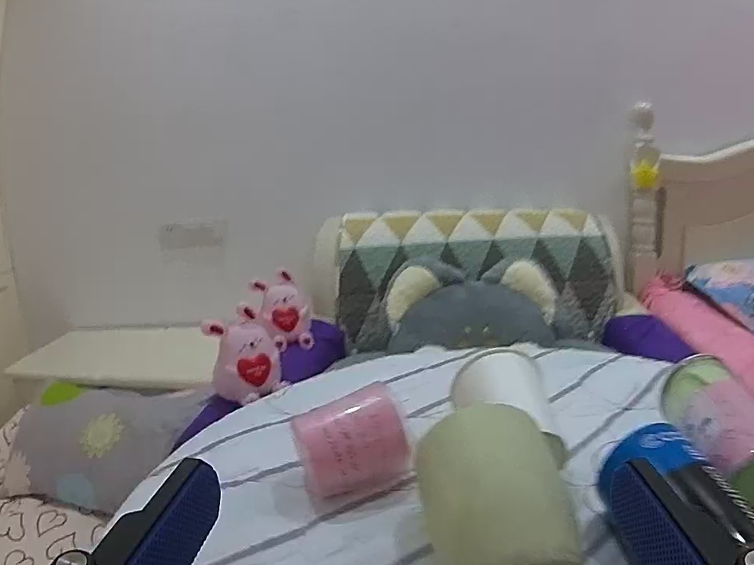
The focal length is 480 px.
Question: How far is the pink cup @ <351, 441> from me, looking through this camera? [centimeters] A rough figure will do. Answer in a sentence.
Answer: The pink cup @ <351, 441> appears at a camera distance of 28cm.

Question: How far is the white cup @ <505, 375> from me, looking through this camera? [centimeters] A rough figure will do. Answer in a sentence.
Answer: The white cup @ <505, 375> appears at a camera distance of 31cm.

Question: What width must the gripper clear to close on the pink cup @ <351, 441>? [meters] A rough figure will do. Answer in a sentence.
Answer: The breadth of the pink cup @ <351, 441> is about 0.07m.

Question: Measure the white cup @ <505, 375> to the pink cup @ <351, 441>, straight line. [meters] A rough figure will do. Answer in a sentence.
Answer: As the crow flies, the white cup @ <505, 375> to the pink cup @ <351, 441> is 0.11m.

